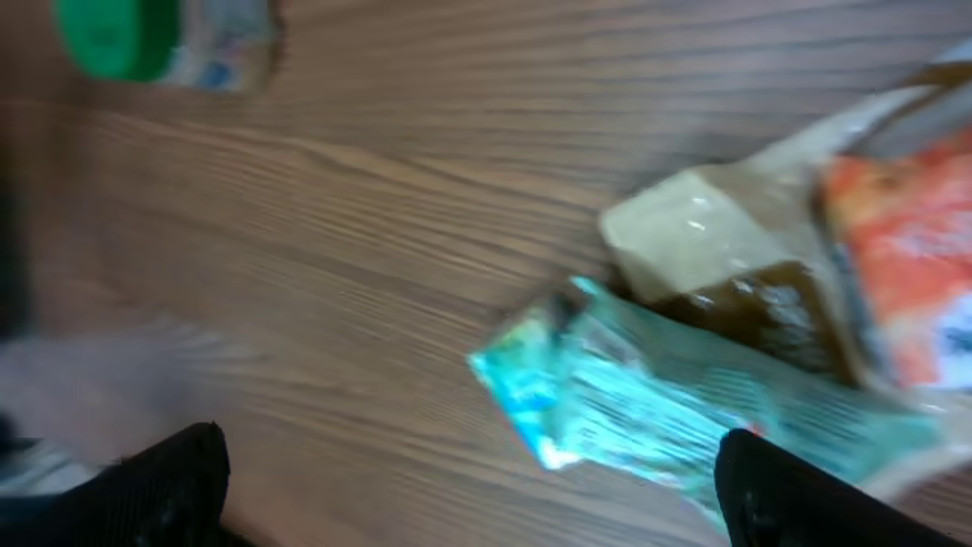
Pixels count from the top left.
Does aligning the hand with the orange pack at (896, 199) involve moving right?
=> Yep.
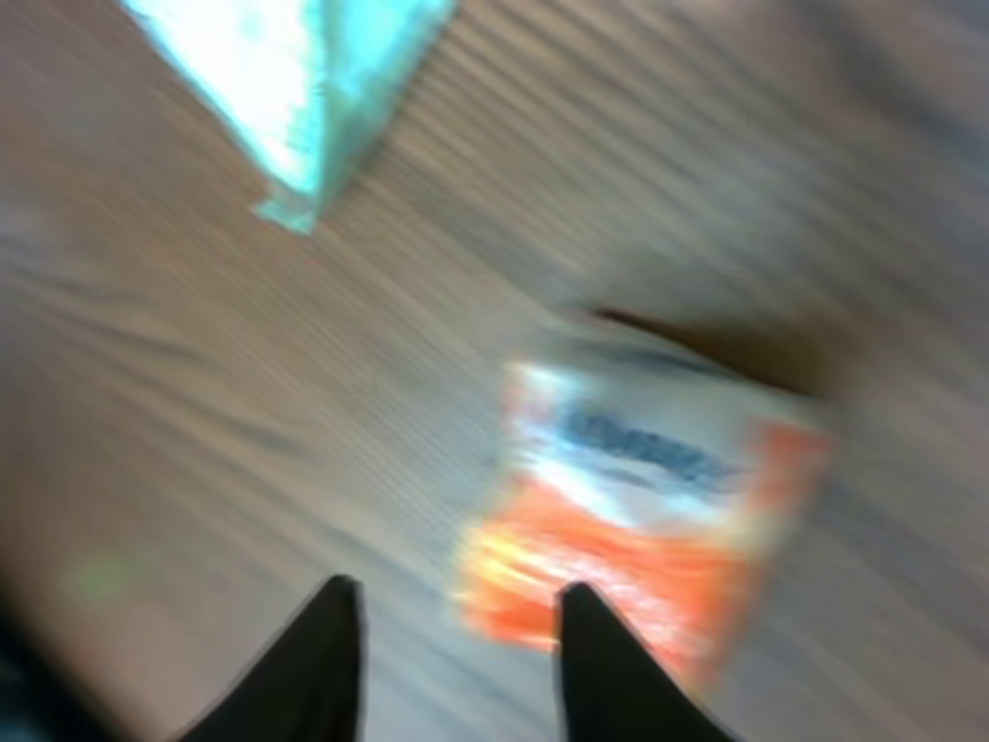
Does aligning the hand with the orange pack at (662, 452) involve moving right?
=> Yep.
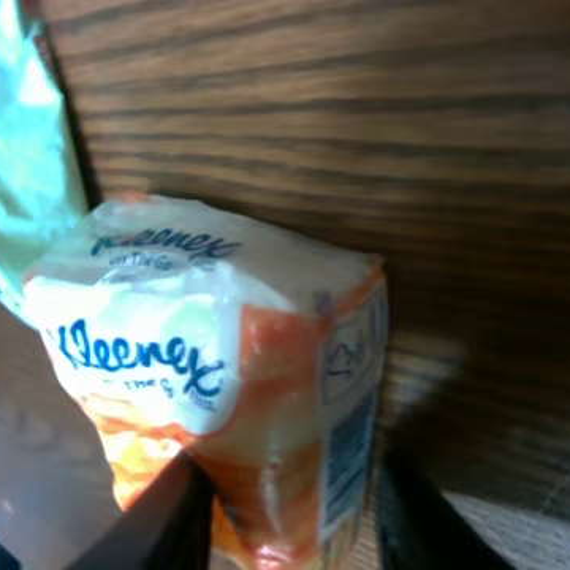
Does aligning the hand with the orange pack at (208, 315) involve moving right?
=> Nope.
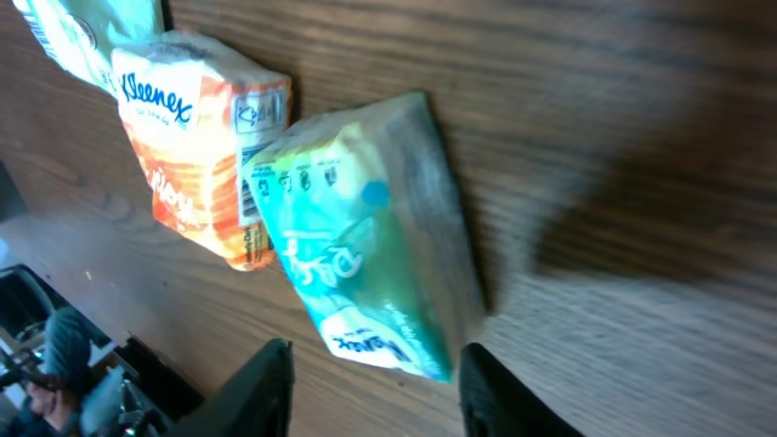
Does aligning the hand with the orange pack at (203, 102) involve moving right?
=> Nope.
